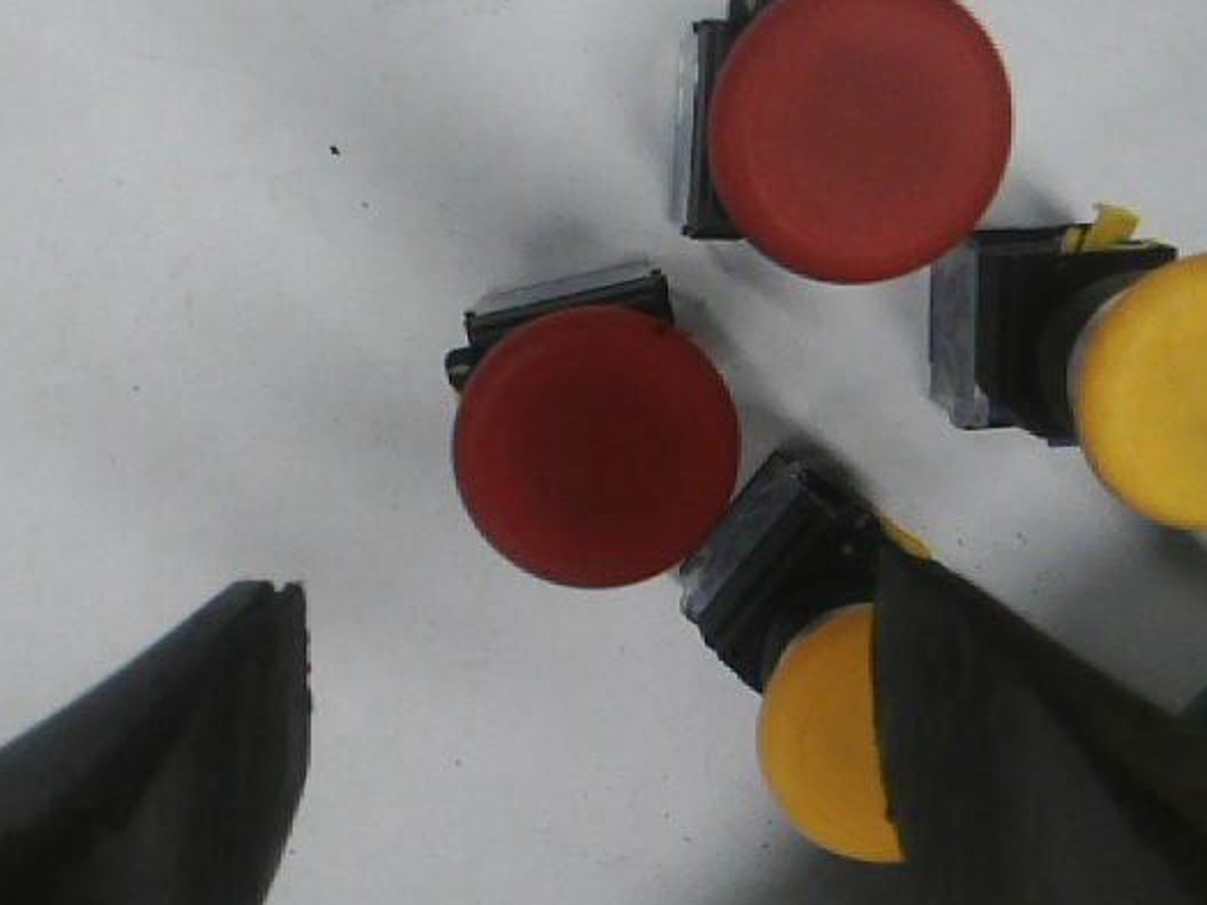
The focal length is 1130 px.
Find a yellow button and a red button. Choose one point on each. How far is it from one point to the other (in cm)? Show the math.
Yellow button: at (1198, 381), depth ≈ 15.1 cm
Red button: at (860, 104), depth ≈ 14.0 cm
Gap in the image plane ≈ 5.8 cm
Depth gap = 15.1 − 14.0 = 1.1 cm
Distance = √(gap in the image plane² + depth gap²) = √(5.8² + 1.1²) = 5.9 cm
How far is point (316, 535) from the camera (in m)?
0.225
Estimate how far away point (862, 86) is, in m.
0.139
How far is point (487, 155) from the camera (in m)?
0.212
